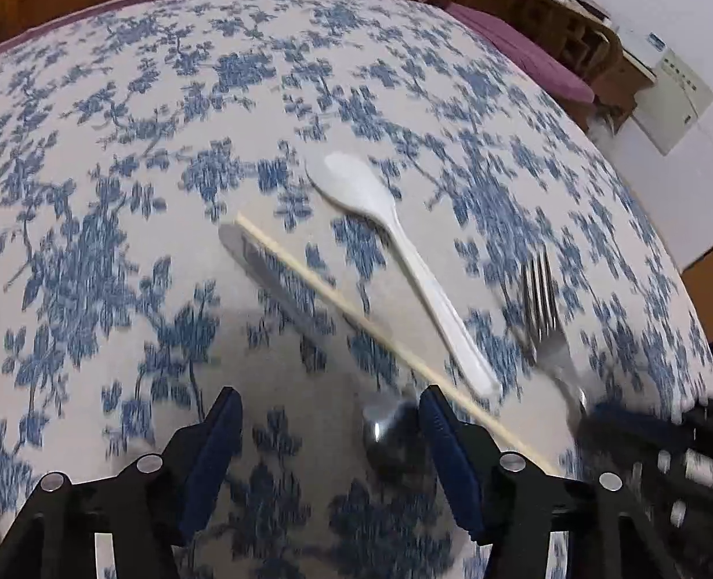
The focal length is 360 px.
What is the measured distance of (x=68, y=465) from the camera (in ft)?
0.29

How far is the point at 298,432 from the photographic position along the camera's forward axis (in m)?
0.12

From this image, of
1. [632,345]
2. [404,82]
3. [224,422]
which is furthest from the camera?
[404,82]

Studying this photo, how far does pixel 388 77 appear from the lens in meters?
0.26

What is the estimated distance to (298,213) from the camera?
0.551 feet

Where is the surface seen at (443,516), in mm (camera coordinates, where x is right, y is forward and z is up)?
(36, 117, -88)

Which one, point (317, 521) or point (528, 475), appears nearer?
point (528, 475)

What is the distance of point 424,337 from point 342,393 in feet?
0.15

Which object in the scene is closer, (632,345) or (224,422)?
(224,422)

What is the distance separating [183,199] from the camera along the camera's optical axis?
157 mm

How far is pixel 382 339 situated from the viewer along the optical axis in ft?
0.48

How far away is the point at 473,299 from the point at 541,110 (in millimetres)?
294

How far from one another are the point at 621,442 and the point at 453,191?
0.17 meters

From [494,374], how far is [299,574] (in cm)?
11.7

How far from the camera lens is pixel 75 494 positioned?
2.12 inches

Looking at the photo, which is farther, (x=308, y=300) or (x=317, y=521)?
(x=308, y=300)

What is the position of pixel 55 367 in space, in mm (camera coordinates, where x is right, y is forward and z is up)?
(-123, 105, -31)

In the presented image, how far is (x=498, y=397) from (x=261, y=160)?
0.552 feet

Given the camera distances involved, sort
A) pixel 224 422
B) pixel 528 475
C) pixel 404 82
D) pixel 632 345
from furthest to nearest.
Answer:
pixel 404 82 → pixel 632 345 → pixel 224 422 → pixel 528 475

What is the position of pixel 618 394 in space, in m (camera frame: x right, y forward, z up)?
(0.160, 0.166, -0.061)

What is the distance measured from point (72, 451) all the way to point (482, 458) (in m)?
0.14

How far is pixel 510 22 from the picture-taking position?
3.277ft

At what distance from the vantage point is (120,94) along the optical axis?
189mm
